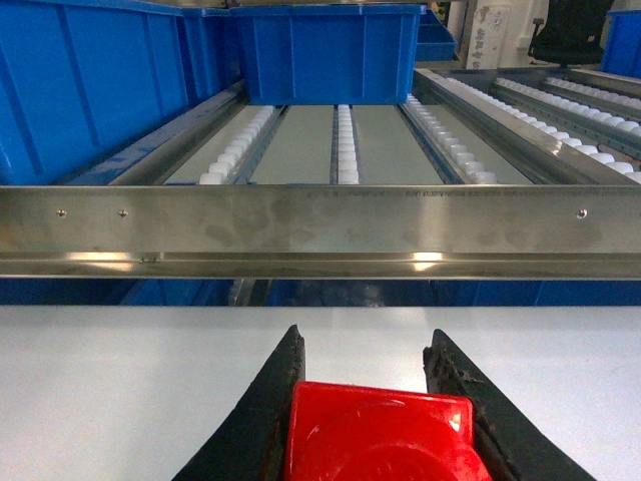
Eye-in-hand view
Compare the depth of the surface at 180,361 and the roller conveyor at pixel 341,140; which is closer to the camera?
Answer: surface at 180,361
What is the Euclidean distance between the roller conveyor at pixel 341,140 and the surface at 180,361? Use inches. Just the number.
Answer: 14.6
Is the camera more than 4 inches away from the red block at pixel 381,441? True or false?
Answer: False
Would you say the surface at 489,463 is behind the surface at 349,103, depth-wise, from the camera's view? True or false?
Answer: False
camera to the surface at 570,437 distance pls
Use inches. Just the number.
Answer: 13.8
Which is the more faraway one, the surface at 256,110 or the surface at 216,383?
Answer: surface at 256,110
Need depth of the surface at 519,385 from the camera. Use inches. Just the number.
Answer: 15.3
